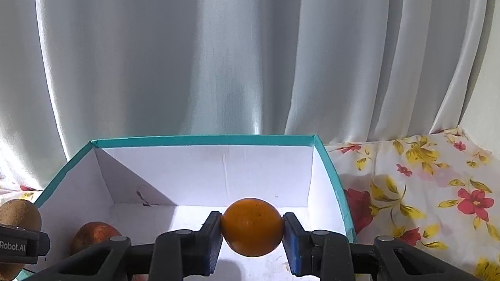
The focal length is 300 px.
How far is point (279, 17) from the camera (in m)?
0.36
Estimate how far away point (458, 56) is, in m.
0.43
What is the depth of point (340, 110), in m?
0.46
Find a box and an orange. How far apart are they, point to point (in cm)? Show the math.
Box: at (146, 186), depth ≈ 38.0 cm
Orange: at (252, 227), depth ≈ 12.6 cm
Gap in the image plane ≈ 14.1 cm
Depth gap = 38.0 - 12.6 = 25.4 cm
Distance = √(gap in the image plane² + depth gap²) = √(14.1² + 25.4²) = 29.1 cm
